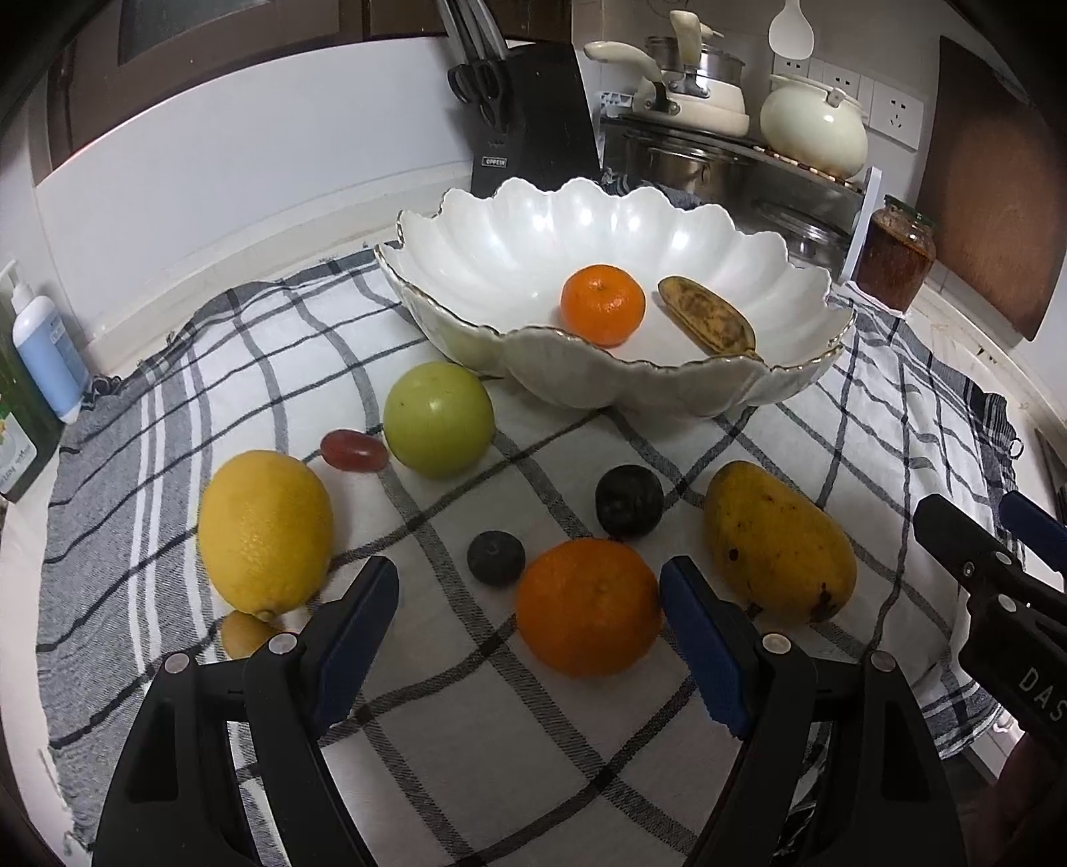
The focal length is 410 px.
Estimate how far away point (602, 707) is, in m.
0.116
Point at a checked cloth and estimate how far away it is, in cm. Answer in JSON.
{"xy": [468, 753], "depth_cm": 10.6}
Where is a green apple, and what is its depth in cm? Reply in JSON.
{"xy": [439, 423], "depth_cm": 15.7}
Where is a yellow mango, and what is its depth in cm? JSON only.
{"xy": [783, 555], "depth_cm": 11.8}
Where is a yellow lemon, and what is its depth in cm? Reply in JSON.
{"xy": [265, 534], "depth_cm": 10.9}
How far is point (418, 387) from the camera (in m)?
0.158
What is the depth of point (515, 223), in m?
0.296
